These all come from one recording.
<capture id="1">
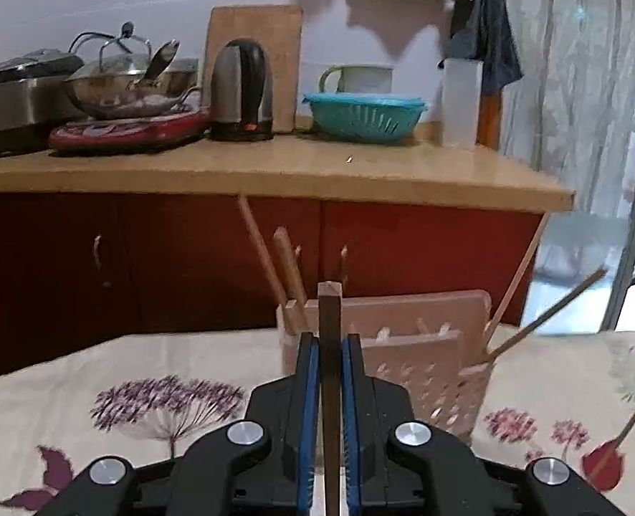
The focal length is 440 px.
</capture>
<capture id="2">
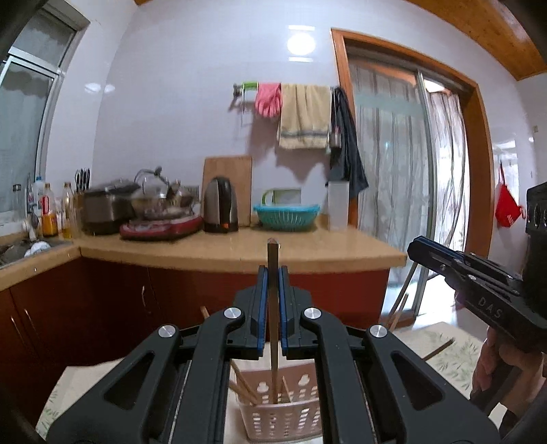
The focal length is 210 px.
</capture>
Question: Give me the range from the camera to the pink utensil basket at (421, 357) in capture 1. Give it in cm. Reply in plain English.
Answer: The camera sees the pink utensil basket at (421, 357) in capture 1 at a depth of 32.8 cm.

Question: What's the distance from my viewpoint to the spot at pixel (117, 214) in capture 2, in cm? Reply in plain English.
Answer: Judging by eye, the spot at pixel (117, 214) in capture 2 is 75.4 cm from the camera.

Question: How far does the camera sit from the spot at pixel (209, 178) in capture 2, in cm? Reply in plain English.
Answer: The spot at pixel (209, 178) in capture 2 has a depth from the camera of 104.1 cm.

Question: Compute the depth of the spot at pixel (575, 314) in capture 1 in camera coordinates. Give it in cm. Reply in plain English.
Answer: The distance from the camera to the spot at pixel (575, 314) in capture 1 is 156.0 cm.

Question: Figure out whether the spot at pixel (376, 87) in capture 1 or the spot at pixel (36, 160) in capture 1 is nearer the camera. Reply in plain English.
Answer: Depth-wise, of the spot at pixel (36, 160) in capture 1 and the spot at pixel (376, 87) in capture 1, the nearer is the spot at pixel (36, 160) in capture 1.

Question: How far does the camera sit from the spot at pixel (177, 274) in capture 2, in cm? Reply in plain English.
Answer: Looking through the camera, the spot at pixel (177, 274) in capture 2 is about 55.5 cm away.

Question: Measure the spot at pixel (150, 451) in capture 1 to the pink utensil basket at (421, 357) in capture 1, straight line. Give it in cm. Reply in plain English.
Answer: The distance separating the spot at pixel (150, 451) in capture 1 and the pink utensil basket at (421, 357) in capture 1 is roughly 26.8 cm.

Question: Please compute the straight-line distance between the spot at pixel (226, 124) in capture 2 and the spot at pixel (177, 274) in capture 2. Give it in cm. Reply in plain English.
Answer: The estimated distance from the spot at pixel (177, 274) in capture 2 to the spot at pixel (226, 124) in capture 2 is 83.9 cm.

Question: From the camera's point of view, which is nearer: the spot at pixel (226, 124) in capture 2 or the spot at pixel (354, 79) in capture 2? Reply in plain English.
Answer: Weighing the spot at pixel (226, 124) in capture 2 against the spot at pixel (354, 79) in capture 2 for camera distance, the nearer is the spot at pixel (226, 124) in capture 2.

